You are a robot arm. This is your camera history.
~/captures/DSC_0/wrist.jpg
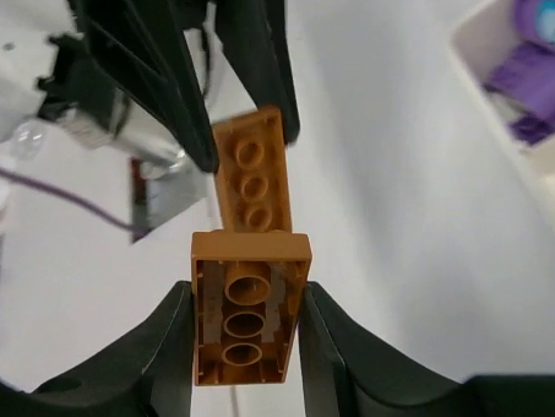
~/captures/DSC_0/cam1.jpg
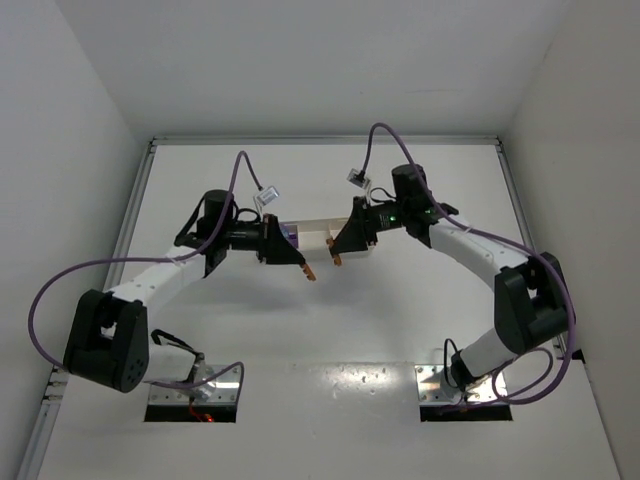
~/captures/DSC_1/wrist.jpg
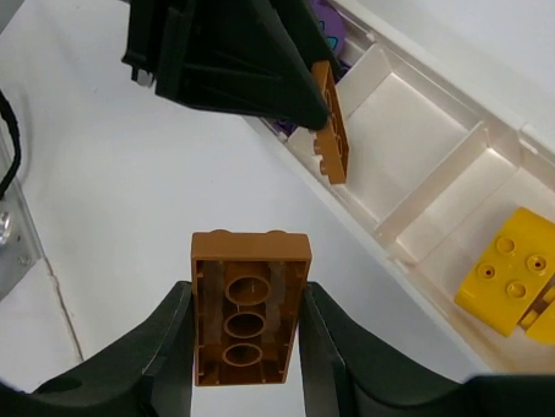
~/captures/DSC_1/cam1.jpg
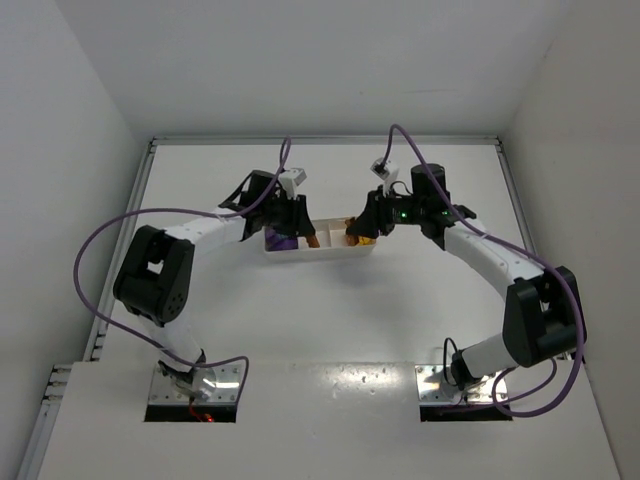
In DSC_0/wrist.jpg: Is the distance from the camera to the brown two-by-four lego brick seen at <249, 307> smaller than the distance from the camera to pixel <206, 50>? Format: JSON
{"result": true}

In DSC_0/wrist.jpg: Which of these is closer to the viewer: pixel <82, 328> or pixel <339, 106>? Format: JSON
{"result": "pixel <339, 106>"}

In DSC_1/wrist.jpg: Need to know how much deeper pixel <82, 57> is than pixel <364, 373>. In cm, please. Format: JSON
{"result_cm": 44.6}

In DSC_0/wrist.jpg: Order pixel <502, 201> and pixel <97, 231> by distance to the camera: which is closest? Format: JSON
{"result": "pixel <502, 201>"}

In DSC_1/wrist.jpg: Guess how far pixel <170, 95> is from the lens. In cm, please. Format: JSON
{"result_cm": 22.9}

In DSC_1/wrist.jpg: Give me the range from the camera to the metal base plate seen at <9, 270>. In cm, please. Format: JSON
{"result_cm": 49.6}

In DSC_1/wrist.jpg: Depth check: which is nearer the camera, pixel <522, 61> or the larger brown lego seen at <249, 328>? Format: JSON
{"result": "larger brown lego seen at <249, 328>"}

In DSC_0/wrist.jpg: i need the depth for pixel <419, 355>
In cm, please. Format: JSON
{"result_cm": 31.1}

